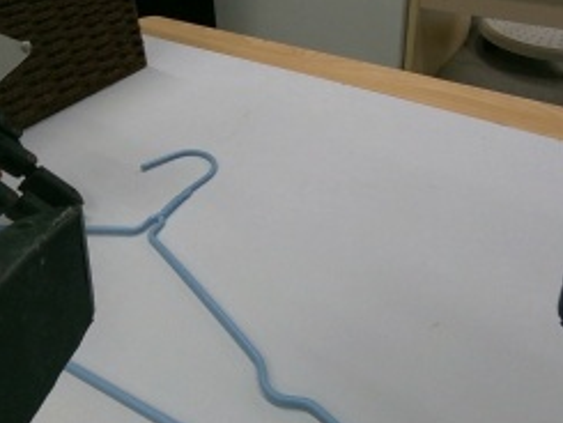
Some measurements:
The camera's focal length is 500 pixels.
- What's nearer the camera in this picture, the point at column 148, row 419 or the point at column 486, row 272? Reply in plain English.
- It looks like the point at column 148, row 419 is nearer.
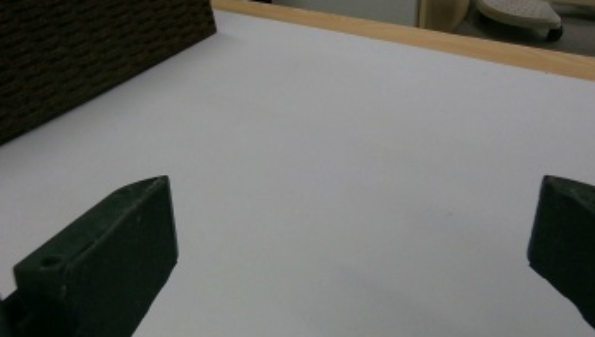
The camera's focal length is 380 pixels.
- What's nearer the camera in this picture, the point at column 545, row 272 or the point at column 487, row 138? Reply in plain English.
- It looks like the point at column 545, row 272 is nearer.
